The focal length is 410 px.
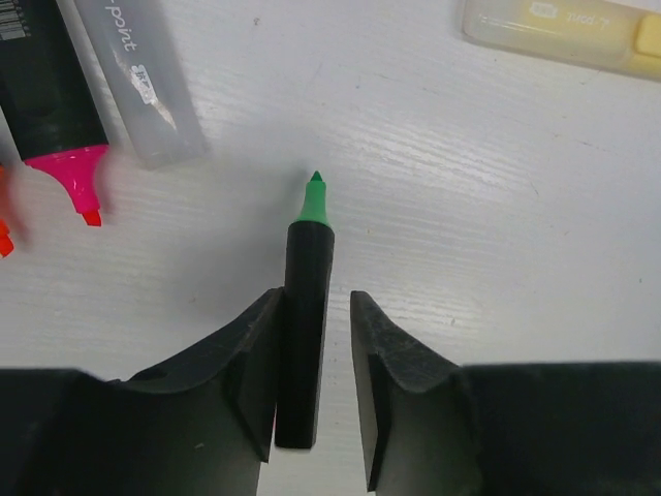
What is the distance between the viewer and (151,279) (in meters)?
0.163

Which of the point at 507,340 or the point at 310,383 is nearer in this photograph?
the point at 310,383

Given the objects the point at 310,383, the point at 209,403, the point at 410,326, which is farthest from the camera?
the point at 410,326

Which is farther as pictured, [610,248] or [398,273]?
[610,248]

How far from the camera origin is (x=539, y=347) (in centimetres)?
21.7

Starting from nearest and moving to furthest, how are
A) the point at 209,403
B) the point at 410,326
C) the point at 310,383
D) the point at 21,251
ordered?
1. the point at 209,403
2. the point at 310,383
3. the point at 21,251
4. the point at 410,326

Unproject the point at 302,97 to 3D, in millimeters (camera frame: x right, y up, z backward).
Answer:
(-12, 62, -159)

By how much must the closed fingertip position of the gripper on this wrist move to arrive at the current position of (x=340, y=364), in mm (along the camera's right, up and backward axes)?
(9, -36, -43)

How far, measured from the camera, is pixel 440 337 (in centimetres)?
20.1

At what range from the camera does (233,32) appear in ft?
0.486

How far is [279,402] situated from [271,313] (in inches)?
1.19

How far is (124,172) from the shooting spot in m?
0.151

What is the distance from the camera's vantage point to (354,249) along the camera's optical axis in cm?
18.0

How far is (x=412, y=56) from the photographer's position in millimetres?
164

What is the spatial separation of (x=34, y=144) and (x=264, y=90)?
0.080m

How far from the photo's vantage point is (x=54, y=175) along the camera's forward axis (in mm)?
136

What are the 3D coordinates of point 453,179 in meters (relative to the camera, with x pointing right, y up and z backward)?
(0.054, 0.034, -0.182)

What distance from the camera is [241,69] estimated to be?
0.152 m

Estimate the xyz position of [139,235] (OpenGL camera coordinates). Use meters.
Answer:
(-0.076, 0.007, -0.158)

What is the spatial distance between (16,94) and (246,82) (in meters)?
0.074

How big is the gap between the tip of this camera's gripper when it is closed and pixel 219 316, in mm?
51

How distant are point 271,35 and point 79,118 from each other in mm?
74

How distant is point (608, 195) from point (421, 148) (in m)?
0.106

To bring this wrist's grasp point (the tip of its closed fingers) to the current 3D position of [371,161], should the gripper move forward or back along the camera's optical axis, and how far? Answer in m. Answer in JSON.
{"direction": "forward", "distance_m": 0.022}

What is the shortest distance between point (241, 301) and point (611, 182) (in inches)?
7.48

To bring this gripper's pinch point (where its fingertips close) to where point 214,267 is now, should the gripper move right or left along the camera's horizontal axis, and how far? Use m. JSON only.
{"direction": "left", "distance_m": 0.044}
